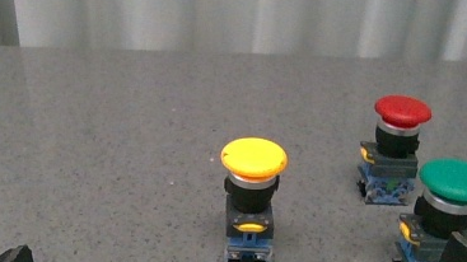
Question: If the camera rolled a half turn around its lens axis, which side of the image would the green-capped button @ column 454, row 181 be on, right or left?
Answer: left

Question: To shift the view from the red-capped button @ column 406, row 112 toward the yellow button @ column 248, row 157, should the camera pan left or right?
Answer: left

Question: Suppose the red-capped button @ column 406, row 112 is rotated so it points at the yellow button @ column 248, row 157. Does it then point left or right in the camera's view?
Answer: left

